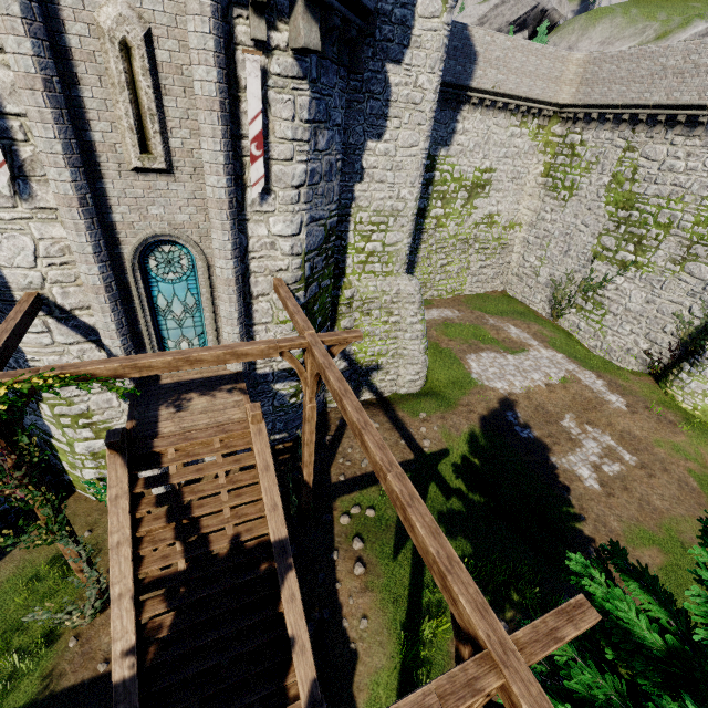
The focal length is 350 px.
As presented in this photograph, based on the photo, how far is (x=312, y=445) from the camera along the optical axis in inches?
378

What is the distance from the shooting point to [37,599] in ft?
32.3

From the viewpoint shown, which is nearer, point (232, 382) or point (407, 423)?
point (232, 382)

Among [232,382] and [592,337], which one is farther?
[592,337]

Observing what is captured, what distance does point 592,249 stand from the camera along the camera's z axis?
23578 millimetres

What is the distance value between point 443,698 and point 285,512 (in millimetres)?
9597

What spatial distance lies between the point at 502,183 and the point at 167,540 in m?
28.5

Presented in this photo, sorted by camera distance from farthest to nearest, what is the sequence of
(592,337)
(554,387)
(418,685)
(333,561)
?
(592,337) > (554,387) > (333,561) > (418,685)

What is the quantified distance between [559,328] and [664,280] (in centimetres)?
659

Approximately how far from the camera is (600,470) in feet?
50.6

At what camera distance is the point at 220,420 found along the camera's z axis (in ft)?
30.1

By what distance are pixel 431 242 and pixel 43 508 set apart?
24572 millimetres

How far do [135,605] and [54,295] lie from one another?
7132 mm

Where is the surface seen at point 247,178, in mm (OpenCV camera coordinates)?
(-2658, -4365, 8812)

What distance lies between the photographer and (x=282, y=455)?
13.8 m

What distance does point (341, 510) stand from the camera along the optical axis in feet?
38.9

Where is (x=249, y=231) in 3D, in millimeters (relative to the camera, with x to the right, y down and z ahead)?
(-2808, -3283, 9508)

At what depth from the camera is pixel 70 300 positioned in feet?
28.6

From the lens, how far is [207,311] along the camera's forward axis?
33.3 ft

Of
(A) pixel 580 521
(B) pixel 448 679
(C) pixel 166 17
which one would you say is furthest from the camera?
(A) pixel 580 521

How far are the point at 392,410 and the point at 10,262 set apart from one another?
1375 cm

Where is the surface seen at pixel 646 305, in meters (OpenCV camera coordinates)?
(17.50, -2.88, 21.17)
